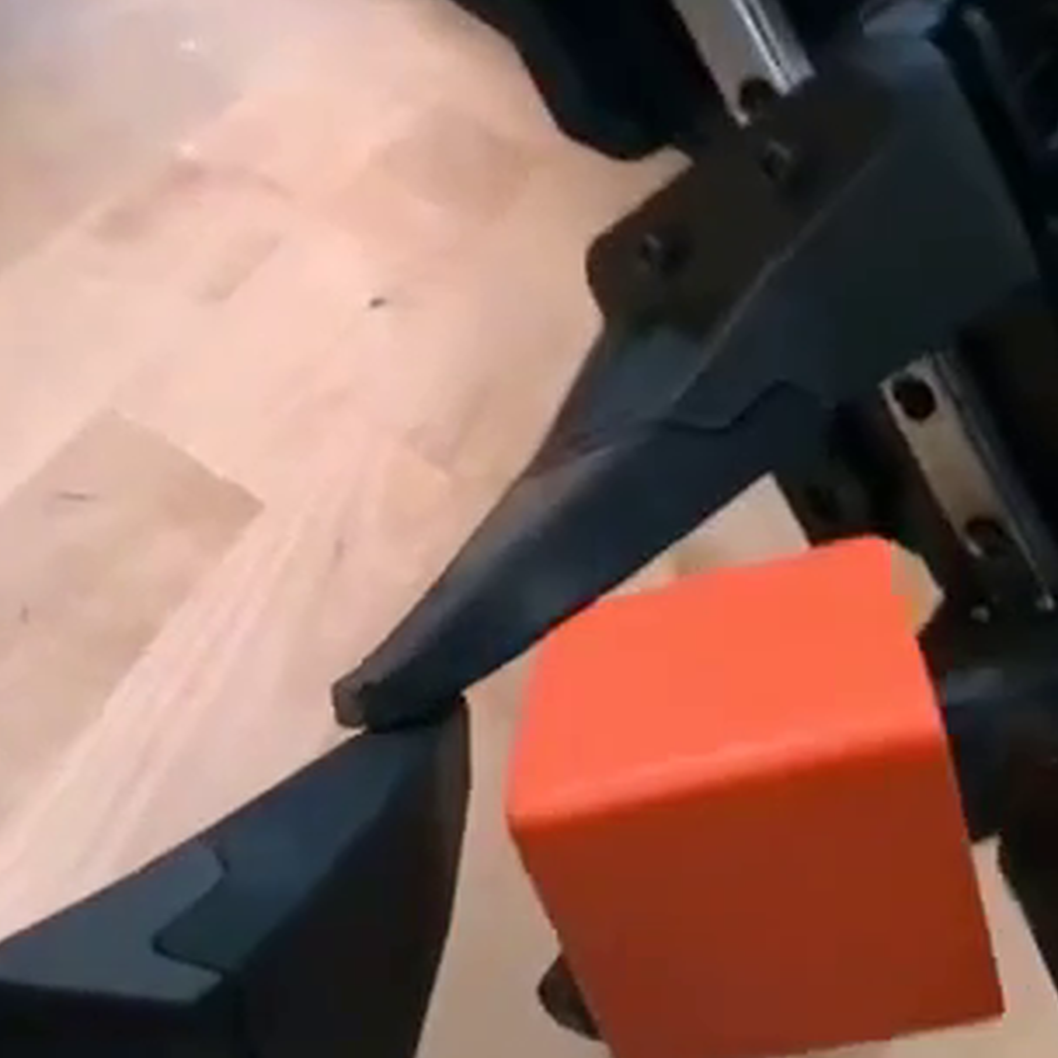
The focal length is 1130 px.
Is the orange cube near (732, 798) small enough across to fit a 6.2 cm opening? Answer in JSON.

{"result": true}

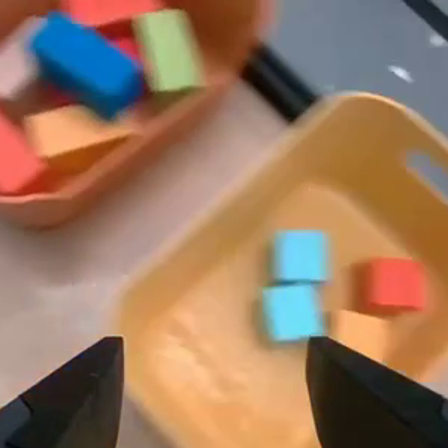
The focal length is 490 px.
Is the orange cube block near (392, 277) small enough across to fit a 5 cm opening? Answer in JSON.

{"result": true}

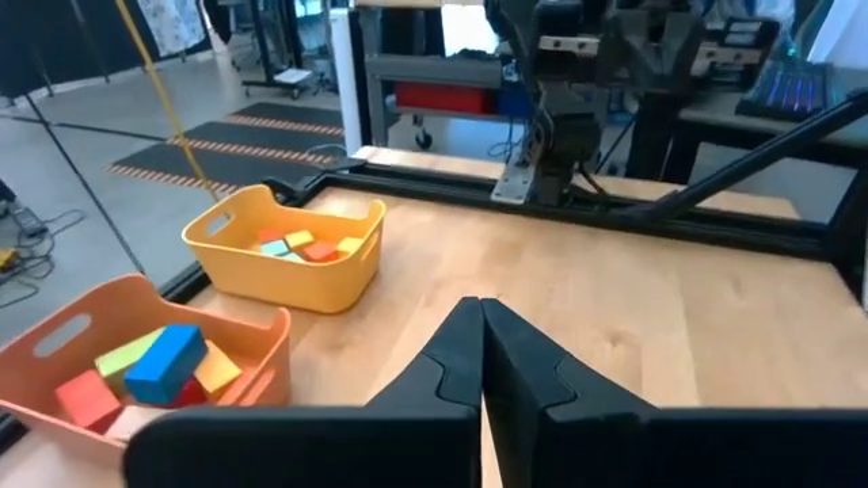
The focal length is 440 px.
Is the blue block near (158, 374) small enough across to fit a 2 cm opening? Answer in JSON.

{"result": false}

